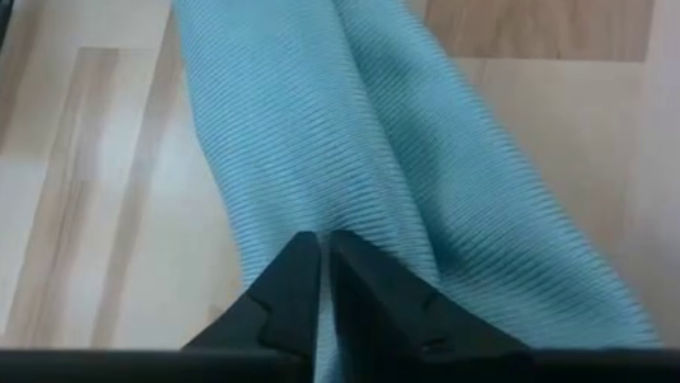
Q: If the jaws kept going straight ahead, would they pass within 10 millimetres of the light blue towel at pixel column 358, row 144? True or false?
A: False
